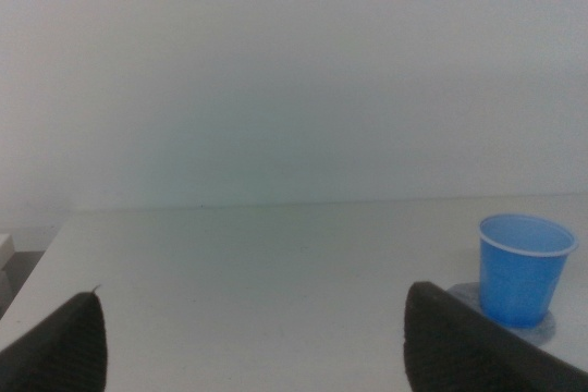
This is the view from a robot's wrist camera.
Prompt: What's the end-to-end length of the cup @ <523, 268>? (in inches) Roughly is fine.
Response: It measures roughly 4 inches.

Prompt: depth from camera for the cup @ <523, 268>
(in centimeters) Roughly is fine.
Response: About 39 centimeters.

